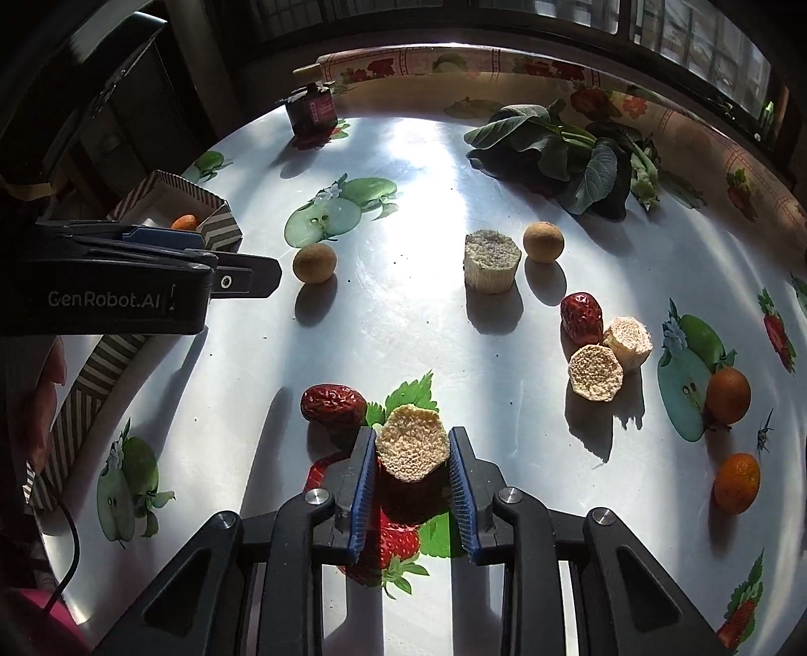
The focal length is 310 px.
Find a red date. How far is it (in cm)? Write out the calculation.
Location: (337, 406)
Edge pixels: (301, 399), (365, 411)
Size in the image = √((365 − 301)² + (411 − 399)²) = 65 px
True size ≈ 2.8 cm
Distance = focal length × true size ÷ size in the image = 310 × 2.8 ÷ 65 = 13.4 cm
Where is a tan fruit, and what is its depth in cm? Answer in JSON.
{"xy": [315, 260], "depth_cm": 15.8}
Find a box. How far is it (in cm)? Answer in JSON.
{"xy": [164, 197], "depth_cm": 25.4}
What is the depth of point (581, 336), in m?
0.131
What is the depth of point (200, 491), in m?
0.125
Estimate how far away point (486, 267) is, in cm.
14.3
